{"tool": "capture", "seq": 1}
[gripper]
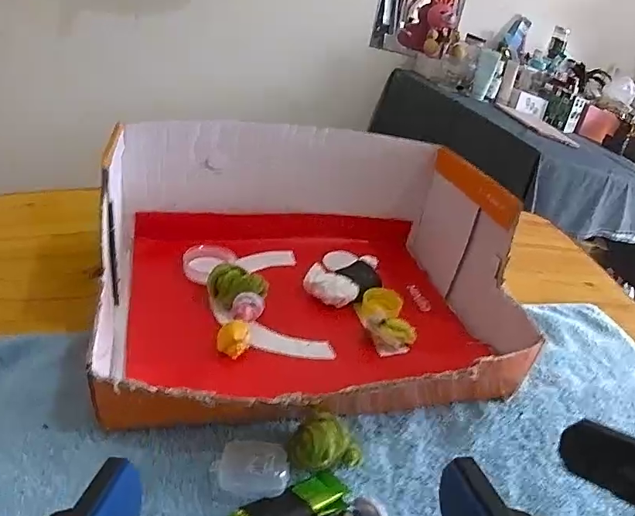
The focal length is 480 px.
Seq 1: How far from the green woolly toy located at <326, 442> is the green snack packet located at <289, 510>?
39 mm

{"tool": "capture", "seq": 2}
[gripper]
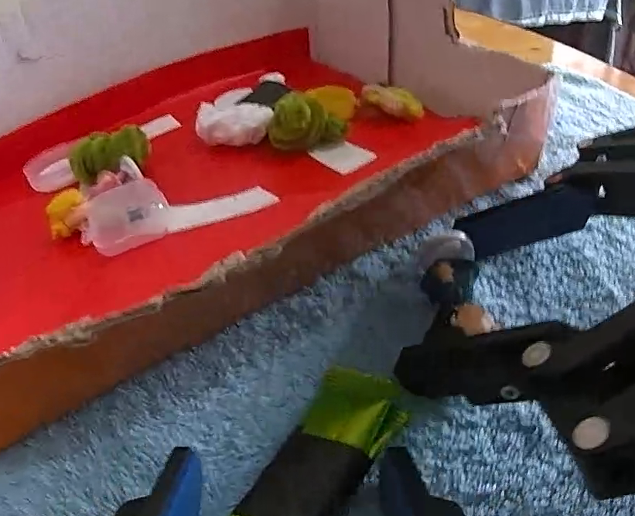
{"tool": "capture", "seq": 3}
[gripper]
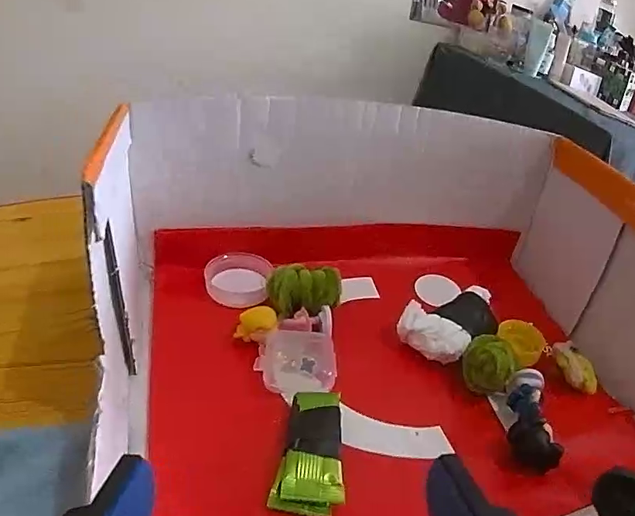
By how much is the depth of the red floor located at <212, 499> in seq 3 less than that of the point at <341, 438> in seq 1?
70 mm

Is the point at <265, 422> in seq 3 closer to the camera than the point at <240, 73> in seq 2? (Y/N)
Y

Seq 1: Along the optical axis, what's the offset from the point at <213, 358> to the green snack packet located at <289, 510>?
-85 mm

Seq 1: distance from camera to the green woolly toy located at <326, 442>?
224 mm

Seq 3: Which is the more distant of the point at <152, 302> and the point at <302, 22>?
the point at <302, 22>

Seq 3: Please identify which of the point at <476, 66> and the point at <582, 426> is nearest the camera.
the point at <582, 426>

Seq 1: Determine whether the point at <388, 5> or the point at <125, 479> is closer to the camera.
the point at <125, 479>

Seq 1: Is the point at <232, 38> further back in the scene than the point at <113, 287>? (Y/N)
Y

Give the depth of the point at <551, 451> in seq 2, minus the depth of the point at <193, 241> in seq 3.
-159 mm

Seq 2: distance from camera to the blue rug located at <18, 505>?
109 mm

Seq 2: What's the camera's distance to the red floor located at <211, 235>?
188 mm

